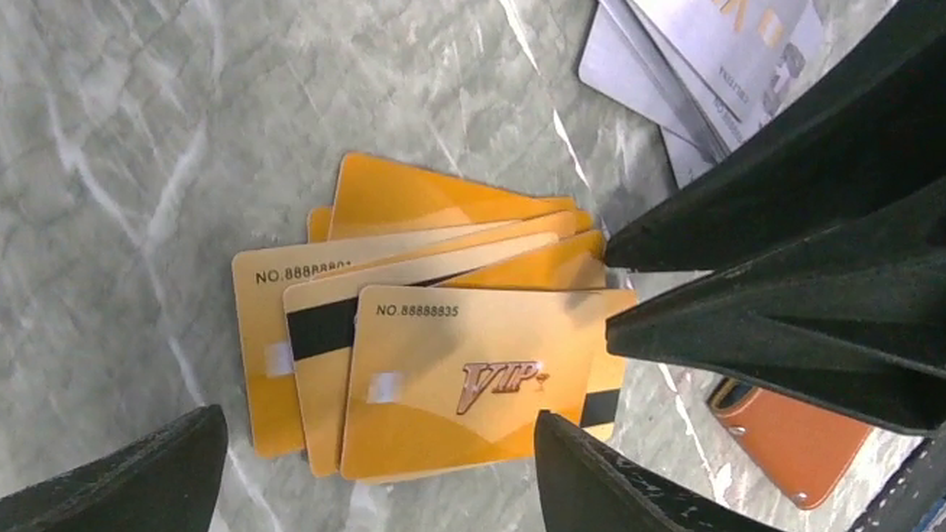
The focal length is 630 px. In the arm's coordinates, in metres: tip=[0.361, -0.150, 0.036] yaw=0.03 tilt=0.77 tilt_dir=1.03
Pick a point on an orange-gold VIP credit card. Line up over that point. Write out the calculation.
Orange-gold VIP credit card: at (470, 354)
Spot straight below the gripper: (348, 401)
Gap right in the picture ≈ 0.036 m
Gap up in the picture ≈ 0.009 m
Picture right, in the arm's axes = (cos(yaw), sin(yaw)) = (cos(0.03), sin(0.03)) = (1.000, 0.030)
Picture up, in the arm's axes = (-sin(yaw), cos(yaw)) = (-0.030, 1.000)
Move = gap right * picture right + gap up * picture up = 0.036 * (1.000, 0.030) + 0.009 * (-0.030, 1.000) = (0.036, 0.010) m
Target = tip + move = (0.361, -0.150) + (0.036, 0.010) = (0.397, -0.140) m
Distance to move = sqrt(0.036^2 + 0.010^2) = 0.037 m
Lined up before moving (within 0.02 m)? 0.037 >= 0.02, so no
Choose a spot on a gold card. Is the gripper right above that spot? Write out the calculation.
Gold card: at (321, 302)
Spot straight below the gripper: (348, 401)
Gap right in the picture ≈ -0.006 m
Gap up in the picture ≈ 0.027 m
Picture right, in the arm's axes = (cos(yaw), sin(yaw)) = (cos(0.03), sin(0.03)) = (1.000, 0.030)
Picture up, in the arm's axes = (-sin(yaw), cos(yaw)) = (-0.030, 1.000)
Move = gap right * picture right + gap up * picture up = -0.006 * (1.000, 0.030) + 0.027 * (-0.030, 1.000) = (-0.007, 0.027) m
Target = tip + move = (0.361, -0.150) + (-0.007, 0.027) = (0.354, -0.123) m
Distance to move = sqrt((-0.007)^2 + 0.027^2) = 0.028 m
Lined up (within 0.02 m)? 0.028 >= 0.02, so no
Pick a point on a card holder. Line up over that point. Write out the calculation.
Card holder: at (799, 440)
Spot straight below the gripper: (348, 401)
Gap right in the picture ≈ 0.211 m
Gap up in the picture ≈ -0.050 m
Picture right, in the arm's axes = (cos(yaw), sin(yaw)) = (cos(0.03), sin(0.03)) = (1.000, 0.030)
Picture up, in the arm's axes = (-sin(yaw), cos(yaw)) = (-0.030, 1.000)
Move = gap right * picture right + gap up * picture up = 0.211 * (1.000, 0.030) + (-0.050) * (-0.030, 1.000) = (0.212, -0.044) m
Target = tip + move = (0.361, -0.150) + (0.212, -0.044) = (0.573, -0.194) m
Distance to move = sqrt(0.212^2 + (-0.044)^2) = 0.217 m
Lined up before moving (within 0.02 m)? 0.217 >= 0.02, so no
